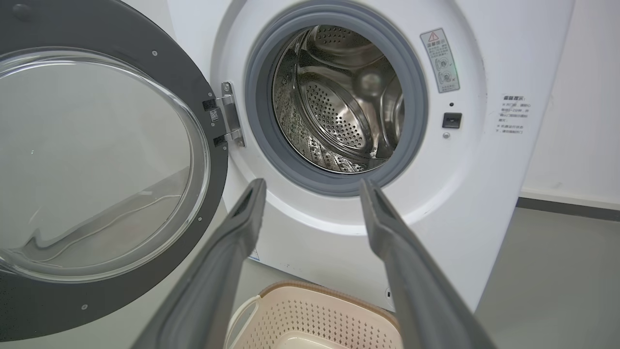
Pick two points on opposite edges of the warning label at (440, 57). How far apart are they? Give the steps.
Physical span ≈ 8.1 cm
Endpoints: (431, 31), (451, 90)
Apparent span = √((451 - 431)² + (90 - 31)²) = 62 px
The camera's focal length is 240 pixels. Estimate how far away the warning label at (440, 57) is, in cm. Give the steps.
Depth = focal length · physical span / apparent span = 240 · 8.1 / 62 = 31.4 cm
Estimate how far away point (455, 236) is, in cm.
39.3
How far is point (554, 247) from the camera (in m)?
0.686
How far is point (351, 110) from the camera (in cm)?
78.7
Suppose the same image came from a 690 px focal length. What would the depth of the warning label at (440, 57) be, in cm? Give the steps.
Depth = focal length · physical span / apparent span = 690 · 8.1 / 62 = 90.1 cm
